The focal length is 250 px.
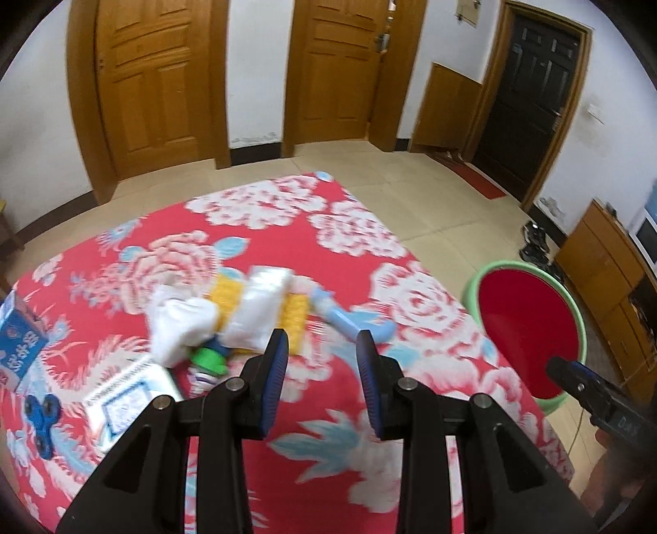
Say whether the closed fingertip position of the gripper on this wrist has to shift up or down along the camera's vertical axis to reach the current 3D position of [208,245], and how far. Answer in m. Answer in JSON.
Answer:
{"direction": "up", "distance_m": 0.063}

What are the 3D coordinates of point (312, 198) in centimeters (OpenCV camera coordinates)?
(-1.7, -9.8, 32.6)

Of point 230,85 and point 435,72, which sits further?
point 435,72

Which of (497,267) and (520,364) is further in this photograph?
(520,364)

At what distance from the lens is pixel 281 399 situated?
0.525 feet

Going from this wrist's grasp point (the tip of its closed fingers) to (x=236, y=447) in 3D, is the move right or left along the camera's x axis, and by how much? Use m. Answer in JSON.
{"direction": "left", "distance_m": 0.024}

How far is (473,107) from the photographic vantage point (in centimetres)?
174.5

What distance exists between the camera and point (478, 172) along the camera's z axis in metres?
2.039

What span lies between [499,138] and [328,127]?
169.5 cm

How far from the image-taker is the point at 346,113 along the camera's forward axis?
1.789 m

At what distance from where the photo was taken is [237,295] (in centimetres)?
19.1

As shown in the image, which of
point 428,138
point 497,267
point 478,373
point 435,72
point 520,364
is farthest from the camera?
point 428,138

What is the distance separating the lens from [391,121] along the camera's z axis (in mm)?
1730

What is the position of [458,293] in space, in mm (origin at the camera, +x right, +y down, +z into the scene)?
(572, 94, 973)

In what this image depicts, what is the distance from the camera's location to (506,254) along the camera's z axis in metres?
1.218

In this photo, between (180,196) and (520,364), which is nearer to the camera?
(520,364)

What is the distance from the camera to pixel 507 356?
0.414 m

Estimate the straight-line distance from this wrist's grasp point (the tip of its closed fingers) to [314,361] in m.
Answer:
0.062

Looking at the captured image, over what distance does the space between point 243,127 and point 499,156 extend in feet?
7.580

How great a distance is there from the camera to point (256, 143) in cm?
143.9

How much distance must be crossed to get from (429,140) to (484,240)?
1244 millimetres

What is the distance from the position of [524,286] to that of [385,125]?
192.0 centimetres

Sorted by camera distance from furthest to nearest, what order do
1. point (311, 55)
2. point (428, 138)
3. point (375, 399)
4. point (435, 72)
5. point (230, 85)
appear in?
point (428, 138) → point (435, 72) → point (311, 55) → point (230, 85) → point (375, 399)

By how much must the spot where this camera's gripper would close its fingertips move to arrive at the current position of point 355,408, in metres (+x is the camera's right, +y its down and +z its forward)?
(0.022, 0.063, 0.030)

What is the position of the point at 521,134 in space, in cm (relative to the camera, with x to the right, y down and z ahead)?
(181.5, -127.0, 153.7)

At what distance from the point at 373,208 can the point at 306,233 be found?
1111mm

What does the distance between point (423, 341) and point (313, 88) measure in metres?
1.889
